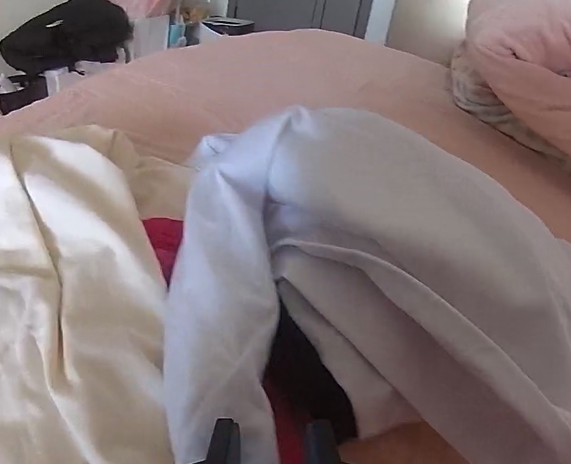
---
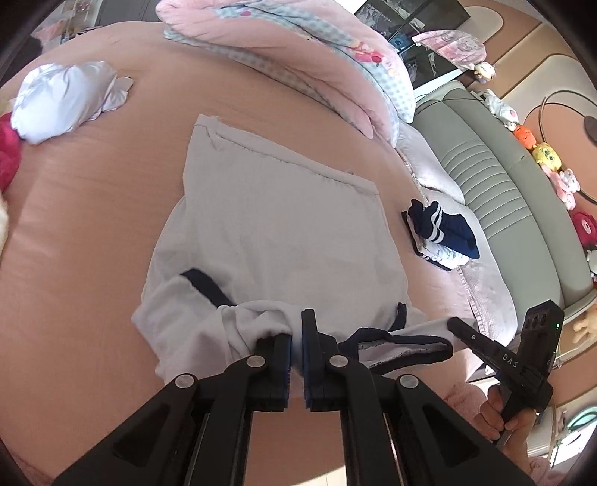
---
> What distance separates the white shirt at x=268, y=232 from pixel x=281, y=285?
About 6.7 cm.
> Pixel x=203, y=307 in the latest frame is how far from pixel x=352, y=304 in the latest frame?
About 18.6 cm.
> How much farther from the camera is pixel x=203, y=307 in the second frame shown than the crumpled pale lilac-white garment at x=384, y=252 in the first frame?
4.4 cm.
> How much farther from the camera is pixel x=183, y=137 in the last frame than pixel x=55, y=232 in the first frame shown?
11.6 cm.
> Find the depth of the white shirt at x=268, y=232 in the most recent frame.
About 26.8 cm.
